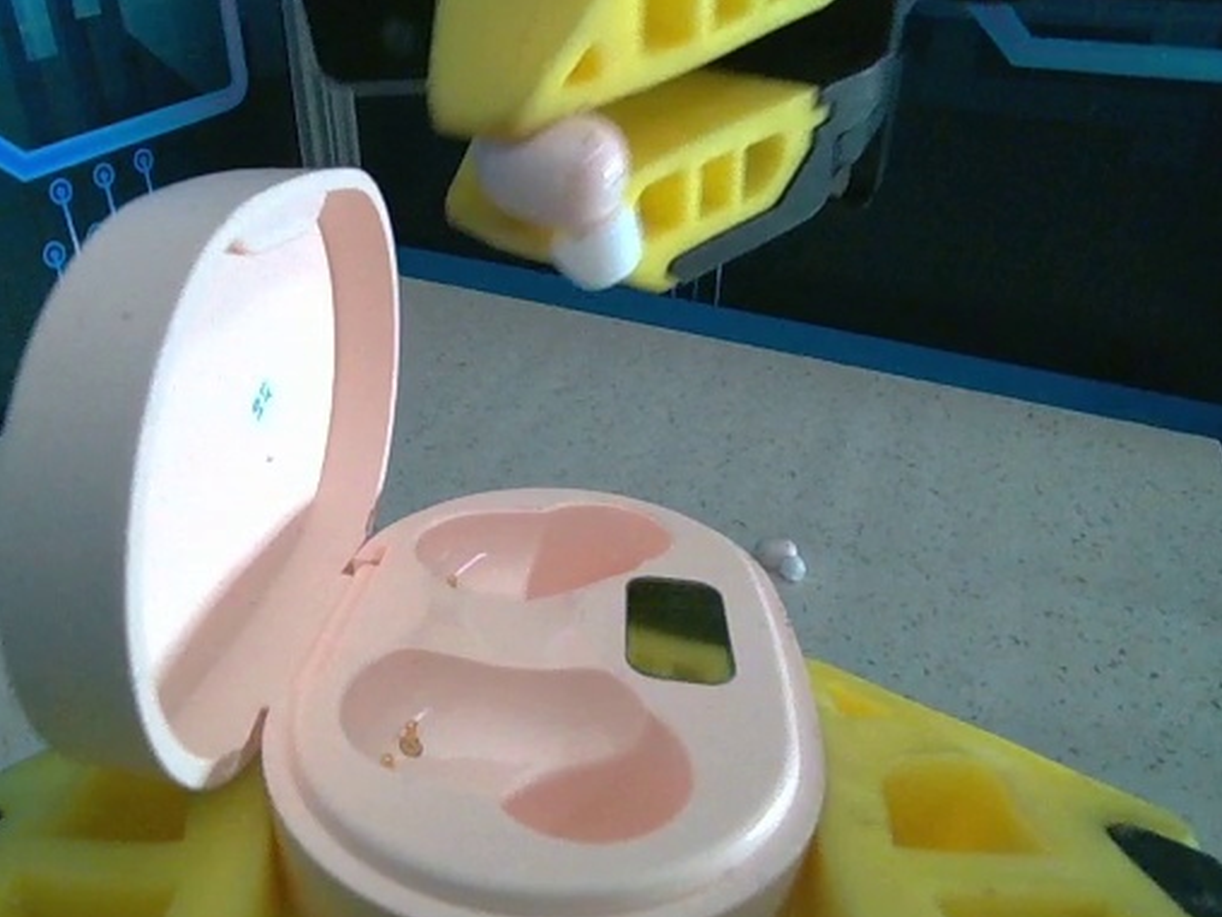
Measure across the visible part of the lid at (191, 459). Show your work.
Real span ≈ 4.3 cm
Edge pixels: (117, 764), (261, 172)
Apparent span = √((261 − 117)² + (764 − 172)²) = 609 px
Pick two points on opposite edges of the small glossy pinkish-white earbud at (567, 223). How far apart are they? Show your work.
Real span ≈ 2.2 cm
Edge pixels: (544, 131), (584, 287)
Apparent span = √((584 − 544)² + (287 − 131)²) = 161 px
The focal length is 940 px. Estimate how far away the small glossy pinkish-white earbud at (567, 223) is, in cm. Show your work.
Depth = focal length × real span ÷ apparent span = 940 × 2.2 ÷ 161 = 12.8 cm
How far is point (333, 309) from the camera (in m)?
0.11
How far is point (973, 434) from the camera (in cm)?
58.4
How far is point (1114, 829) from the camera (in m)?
0.06
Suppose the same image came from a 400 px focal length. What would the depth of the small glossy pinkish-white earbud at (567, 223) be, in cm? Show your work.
Depth = focal length × real span ÷ apparent span = 400 × 2.2 ÷ 161 = 5.5 cm
